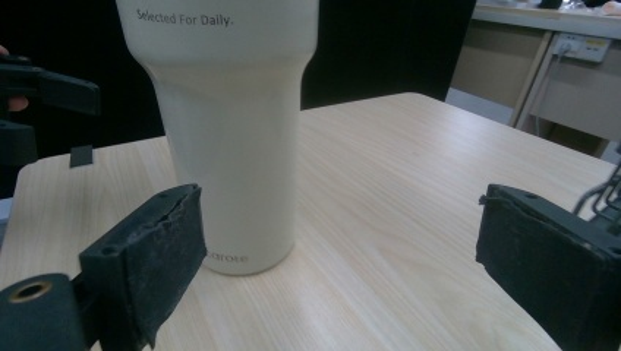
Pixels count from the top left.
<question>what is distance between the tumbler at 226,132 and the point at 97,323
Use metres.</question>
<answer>about 0.118 m</answer>
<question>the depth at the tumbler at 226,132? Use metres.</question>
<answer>about 0.161 m</answer>
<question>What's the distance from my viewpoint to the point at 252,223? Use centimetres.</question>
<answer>about 19.6 cm</answer>
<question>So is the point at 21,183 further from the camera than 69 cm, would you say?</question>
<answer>nope</answer>
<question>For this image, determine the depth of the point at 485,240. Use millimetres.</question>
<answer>about 92 mm</answer>
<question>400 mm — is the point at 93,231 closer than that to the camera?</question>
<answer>yep</answer>
